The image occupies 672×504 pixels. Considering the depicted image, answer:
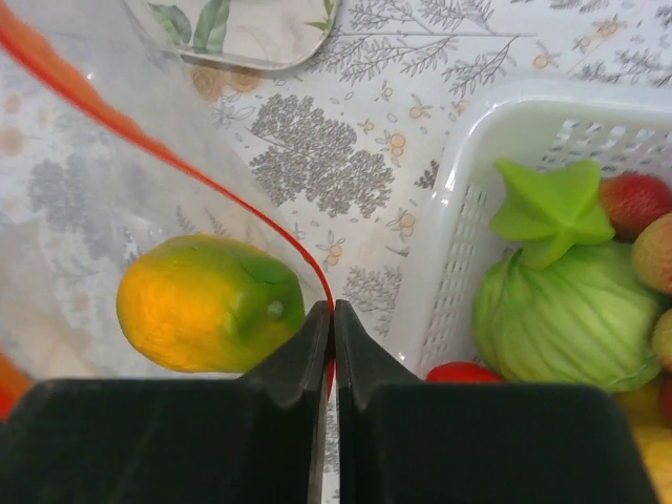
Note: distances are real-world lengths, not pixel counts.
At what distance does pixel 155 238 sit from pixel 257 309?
270 mm

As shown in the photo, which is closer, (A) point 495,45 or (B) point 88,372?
(A) point 495,45

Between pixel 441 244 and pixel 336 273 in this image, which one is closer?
pixel 441 244

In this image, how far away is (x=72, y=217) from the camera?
1.343ft

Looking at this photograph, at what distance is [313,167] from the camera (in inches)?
13.00

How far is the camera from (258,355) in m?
0.15

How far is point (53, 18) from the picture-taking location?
39.6 centimetres

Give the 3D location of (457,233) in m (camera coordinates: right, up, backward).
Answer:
(0.062, 0.012, -0.212)

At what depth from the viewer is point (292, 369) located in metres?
0.08

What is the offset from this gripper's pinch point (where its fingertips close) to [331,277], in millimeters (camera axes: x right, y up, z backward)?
(-3, 2, -182)

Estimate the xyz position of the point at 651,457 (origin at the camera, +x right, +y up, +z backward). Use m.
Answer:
(0.131, -0.083, -0.169)

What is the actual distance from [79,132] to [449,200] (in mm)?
380

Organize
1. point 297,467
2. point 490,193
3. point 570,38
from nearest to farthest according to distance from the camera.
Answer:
1. point 297,467
2. point 490,193
3. point 570,38

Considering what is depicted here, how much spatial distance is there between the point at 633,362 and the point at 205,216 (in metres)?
0.32

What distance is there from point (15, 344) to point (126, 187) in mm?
228

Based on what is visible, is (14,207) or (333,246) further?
(14,207)

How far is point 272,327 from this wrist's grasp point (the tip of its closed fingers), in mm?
25

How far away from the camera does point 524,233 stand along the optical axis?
183 millimetres

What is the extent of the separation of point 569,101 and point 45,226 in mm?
471

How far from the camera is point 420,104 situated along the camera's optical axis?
0.994 ft

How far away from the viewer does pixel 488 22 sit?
286 mm

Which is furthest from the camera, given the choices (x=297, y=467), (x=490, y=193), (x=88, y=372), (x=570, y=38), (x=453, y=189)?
(x=88, y=372)

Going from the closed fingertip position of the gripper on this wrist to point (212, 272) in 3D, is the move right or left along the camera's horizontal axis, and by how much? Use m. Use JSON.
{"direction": "left", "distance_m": 0.045}

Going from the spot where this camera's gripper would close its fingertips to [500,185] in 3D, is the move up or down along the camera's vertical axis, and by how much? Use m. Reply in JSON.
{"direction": "up", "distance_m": 0.059}

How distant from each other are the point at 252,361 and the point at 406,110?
0.753ft

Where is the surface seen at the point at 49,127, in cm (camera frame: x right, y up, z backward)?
(-29.0, 13.0, -41.2)

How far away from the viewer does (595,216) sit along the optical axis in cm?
17.2
